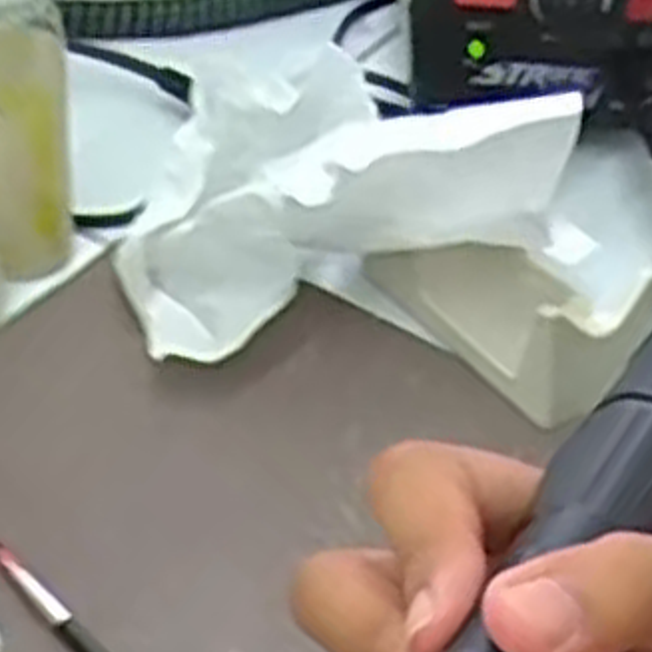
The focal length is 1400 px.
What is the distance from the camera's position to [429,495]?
23.7 centimetres

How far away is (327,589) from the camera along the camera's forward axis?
9.93 inches

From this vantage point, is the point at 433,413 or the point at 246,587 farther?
the point at 433,413

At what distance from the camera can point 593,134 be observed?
0.498 m

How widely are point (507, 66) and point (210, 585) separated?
229 mm

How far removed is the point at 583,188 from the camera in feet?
1.629

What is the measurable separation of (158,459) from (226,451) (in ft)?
0.059

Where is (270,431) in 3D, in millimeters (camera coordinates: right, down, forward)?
(-15, 29, 380)

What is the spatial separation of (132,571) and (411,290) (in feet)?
0.443

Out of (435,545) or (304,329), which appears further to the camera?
(304,329)

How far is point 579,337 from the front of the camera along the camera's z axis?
0.387 metres

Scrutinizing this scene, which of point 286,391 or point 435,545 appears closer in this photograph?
point 435,545

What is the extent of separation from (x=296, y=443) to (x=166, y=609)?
0.065m

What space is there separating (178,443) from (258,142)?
0.102 metres

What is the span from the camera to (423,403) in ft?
1.308

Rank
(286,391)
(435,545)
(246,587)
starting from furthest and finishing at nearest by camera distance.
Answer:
(286,391) > (246,587) > (435,545)

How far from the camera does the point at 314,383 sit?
1.310 ft

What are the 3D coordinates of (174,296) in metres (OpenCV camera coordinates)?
(-0.044, -0.008, 0.409)

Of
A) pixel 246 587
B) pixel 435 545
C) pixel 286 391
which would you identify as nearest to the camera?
pixel 435 545

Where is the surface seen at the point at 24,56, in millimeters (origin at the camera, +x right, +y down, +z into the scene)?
(-82, -73, 390)

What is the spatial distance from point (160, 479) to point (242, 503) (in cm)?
2.3

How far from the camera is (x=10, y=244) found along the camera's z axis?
41.3 centimetres

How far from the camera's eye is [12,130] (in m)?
0.396
